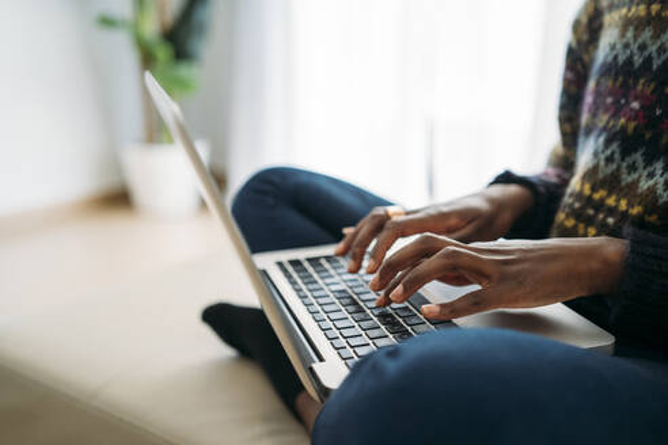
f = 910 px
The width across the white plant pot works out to 20.2 cm.
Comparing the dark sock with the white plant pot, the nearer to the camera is the dark sock.
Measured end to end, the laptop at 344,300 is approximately 38.2 cm.
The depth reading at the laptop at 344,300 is 70.2 cm.
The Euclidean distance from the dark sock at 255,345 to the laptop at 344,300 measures 9.6 cm.
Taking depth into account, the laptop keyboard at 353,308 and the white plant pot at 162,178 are 128.1 cm apart.
